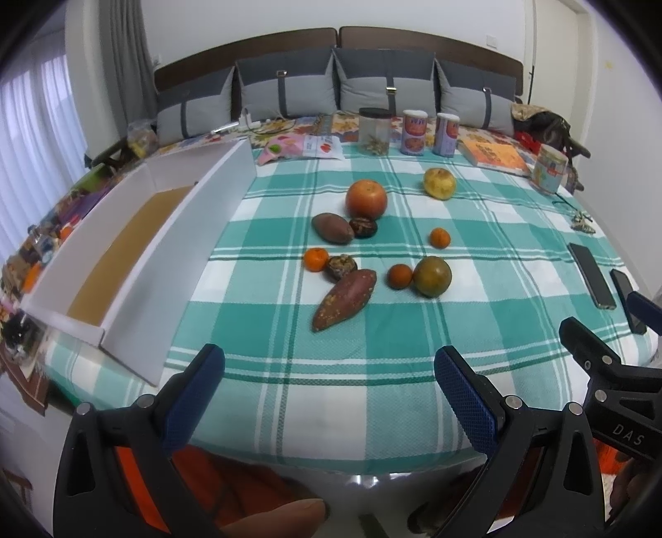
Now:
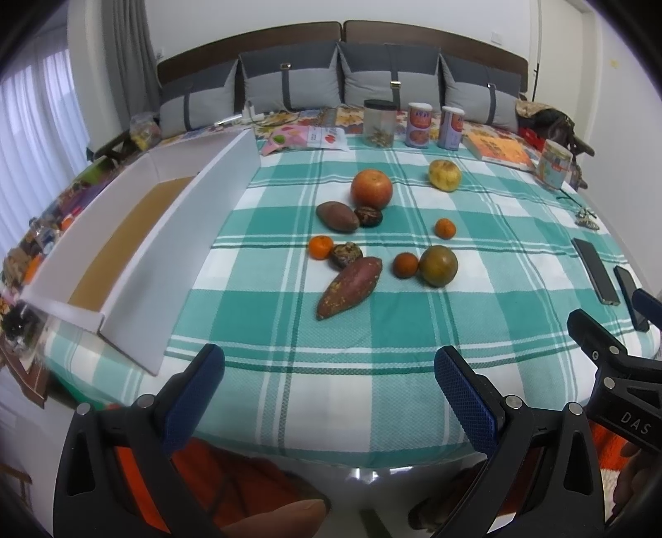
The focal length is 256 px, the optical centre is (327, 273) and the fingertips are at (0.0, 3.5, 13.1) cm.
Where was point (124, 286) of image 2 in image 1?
[124, 298]
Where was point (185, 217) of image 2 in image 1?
[182, 230]
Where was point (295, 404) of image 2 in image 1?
[292, 413]
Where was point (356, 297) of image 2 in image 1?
[350, 309]
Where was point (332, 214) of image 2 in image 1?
[328, 225]
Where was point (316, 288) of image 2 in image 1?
[311, 300]
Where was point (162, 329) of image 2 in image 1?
[161, 341]
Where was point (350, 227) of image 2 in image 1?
[345, 238]
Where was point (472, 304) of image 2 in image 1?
[466, 314]
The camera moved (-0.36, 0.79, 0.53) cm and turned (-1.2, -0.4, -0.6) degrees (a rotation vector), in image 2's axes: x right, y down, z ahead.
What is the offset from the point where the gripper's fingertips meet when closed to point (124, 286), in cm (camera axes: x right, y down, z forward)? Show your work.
Match in image 1: (124, 298)
Lens distortion: too large to triangulate
Estimated depth ≈ 18.7 cm
Right of the camera ≈ -19.3 cm
Down from the camera ≈ 1.2 cm
From the fingertips = (right, down, depth) - fingertips = (-19.3, 1.2, 18.7) - (0.0, 3.5, 13.1) = (-19.3, -2.3, 5.6) cm
Would closing now pinch that exact spot? no
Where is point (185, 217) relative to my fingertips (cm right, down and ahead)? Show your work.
Match in image 1: (182, 230)
Lens distortion: too large to triangulate
Estimated depth ≈ 28.5 cm
Right of the camera ≈ -18.2 cm
Down from the camera ≈ -7.2 cm
From the fingertips = (right, down, depth) - fingertips = (-18.2, -7.2, 28.5) - (0.0, 3.5, 13.1) = (-18.2, -10.7, 15.4) cm
Would closing now pinch that exact spot? no
